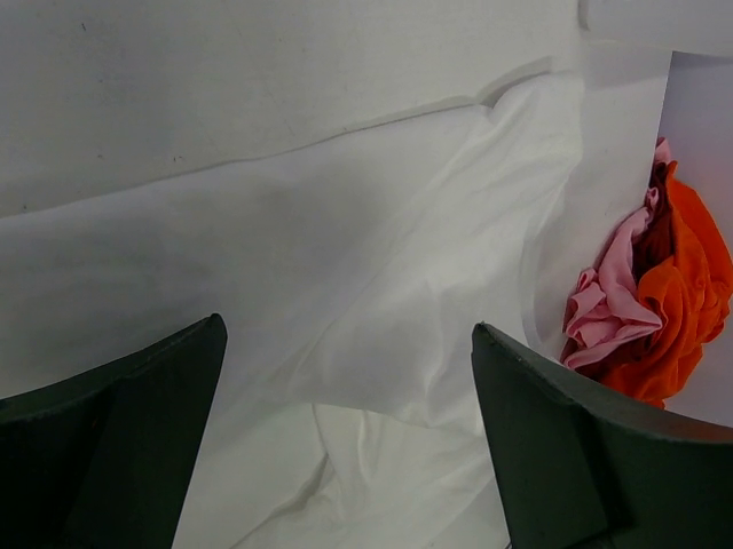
The along-axis distance from the fingertips to the white cloth at (349, 256) works out to 2.0 inches.
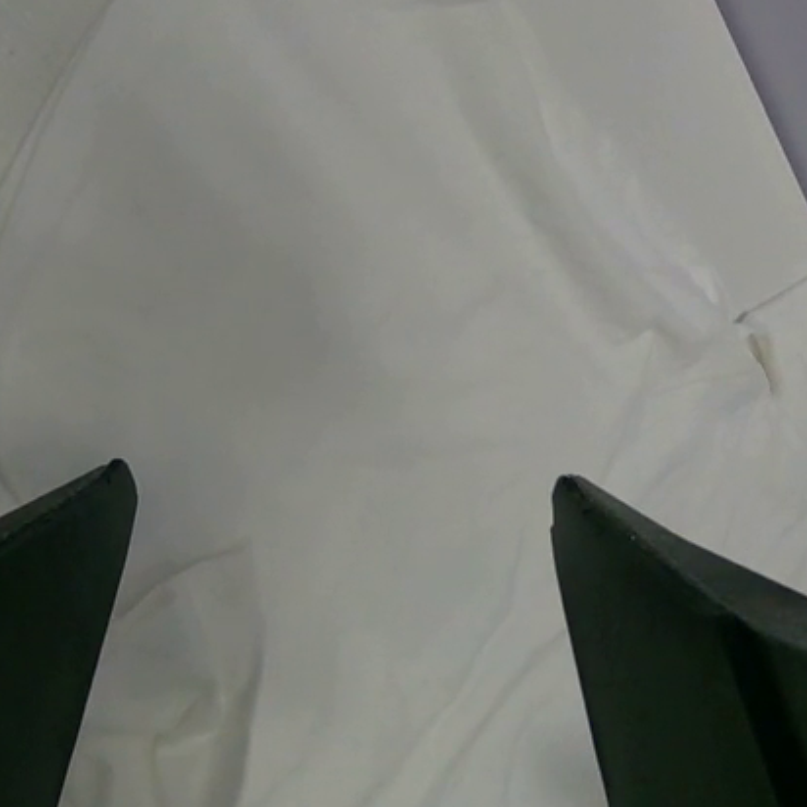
The along-axis distance from the fingertips to the white cloth at (316, 263) works out to 6.4 inches.
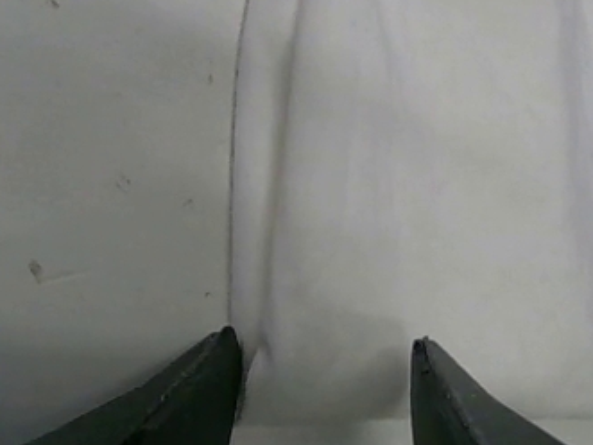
The along-axis distance from the fingertips to the white cloth at (511, 124) works out to 2.9 inches.
